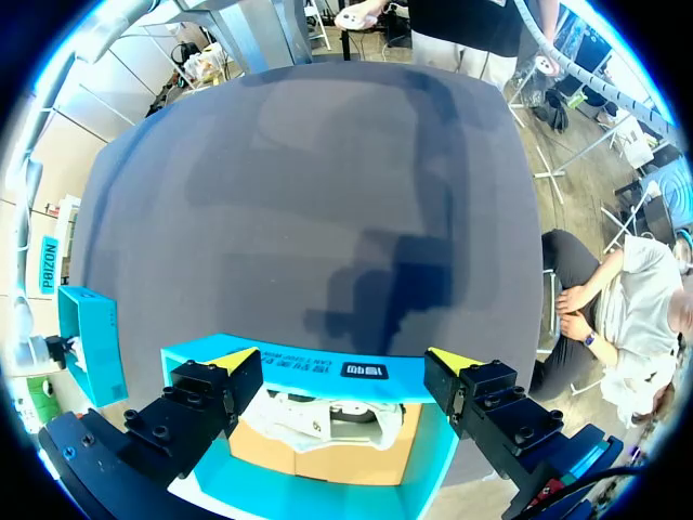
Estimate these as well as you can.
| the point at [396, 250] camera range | 34.4 centimeters |
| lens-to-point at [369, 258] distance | 34.6 centimeters |
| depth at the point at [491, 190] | 34.2 centimeters |
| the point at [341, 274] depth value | 34.7 centimeters |
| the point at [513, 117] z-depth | 35.6 centimeters |
